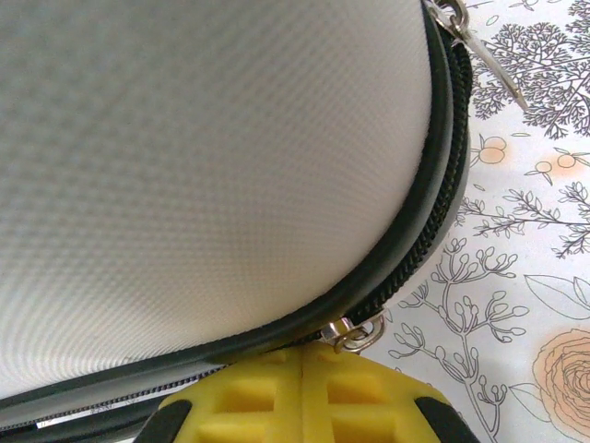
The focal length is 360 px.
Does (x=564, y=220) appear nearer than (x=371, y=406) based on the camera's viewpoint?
No

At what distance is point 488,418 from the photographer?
14.3 cm

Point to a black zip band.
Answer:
[444,185]

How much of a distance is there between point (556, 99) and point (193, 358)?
0.641 feet

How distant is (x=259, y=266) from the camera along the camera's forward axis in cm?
6.7

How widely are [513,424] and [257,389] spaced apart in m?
0.123

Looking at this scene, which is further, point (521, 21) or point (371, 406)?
point (521, 21)

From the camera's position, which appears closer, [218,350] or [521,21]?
[218,350]

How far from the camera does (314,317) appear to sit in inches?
3.20

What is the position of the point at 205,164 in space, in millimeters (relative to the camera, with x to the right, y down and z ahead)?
(-13, -8, 51)

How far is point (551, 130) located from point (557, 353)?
100mm

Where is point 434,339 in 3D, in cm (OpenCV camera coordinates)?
(6.1, 5.3, 16.0)

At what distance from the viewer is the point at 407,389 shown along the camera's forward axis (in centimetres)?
6.6

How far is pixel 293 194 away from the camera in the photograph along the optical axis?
0.203 ft

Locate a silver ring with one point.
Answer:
(359, 332)

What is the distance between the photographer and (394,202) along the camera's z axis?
0.264ft

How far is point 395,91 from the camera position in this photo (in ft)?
0.225

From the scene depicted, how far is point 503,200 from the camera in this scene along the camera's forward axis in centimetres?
16.6

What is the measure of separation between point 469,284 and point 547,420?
56mm
